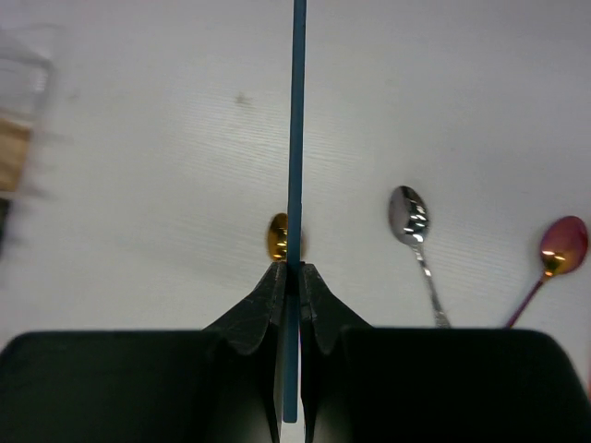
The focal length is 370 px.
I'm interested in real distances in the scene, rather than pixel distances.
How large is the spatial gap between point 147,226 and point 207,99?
0.463 ft

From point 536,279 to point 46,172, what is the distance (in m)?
0.49

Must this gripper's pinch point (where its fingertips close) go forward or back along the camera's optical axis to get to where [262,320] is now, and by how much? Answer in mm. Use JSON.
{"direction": "back", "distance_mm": 64}

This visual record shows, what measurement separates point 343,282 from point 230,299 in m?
0.11

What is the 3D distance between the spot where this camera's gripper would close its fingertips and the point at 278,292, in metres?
0.04

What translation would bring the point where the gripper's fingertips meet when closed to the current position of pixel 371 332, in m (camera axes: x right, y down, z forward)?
(0.007, -0.010, -0.115)

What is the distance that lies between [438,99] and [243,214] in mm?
206

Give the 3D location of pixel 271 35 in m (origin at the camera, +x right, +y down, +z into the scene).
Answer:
(-0.021, -0.181, 0.354)

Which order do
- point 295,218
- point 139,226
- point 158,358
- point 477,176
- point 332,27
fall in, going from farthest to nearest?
point 139,226 > point 332,27 > point 477,176 > point 295,218 > point 158,358

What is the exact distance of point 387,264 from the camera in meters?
0.32

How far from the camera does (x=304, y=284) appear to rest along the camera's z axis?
0.11 meters

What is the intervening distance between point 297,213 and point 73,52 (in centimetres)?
39.3

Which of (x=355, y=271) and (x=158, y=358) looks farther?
(x=355, y=271)

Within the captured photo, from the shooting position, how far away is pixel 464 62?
320 millimetres

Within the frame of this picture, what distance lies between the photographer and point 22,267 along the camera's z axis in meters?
0.39

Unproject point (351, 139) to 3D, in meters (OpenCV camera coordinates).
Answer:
(0.054, -0.074, 0.334)

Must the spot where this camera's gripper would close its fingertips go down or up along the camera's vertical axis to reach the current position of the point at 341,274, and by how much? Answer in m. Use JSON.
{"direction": "down", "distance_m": 0.028}

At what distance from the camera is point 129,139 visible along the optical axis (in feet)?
1.23

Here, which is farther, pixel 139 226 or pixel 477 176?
pixel 139 226

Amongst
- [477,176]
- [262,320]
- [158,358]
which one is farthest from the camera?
[477,176]

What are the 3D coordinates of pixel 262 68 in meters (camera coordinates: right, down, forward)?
(-0.029, -0.148, 0.354)

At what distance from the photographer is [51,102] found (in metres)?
0.40

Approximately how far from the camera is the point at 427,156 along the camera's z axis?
0.32 m

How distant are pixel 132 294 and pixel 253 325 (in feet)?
1.06

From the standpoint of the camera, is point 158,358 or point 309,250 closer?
point 158,358

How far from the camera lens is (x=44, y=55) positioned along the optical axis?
401 mm

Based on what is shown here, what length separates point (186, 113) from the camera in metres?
0.36
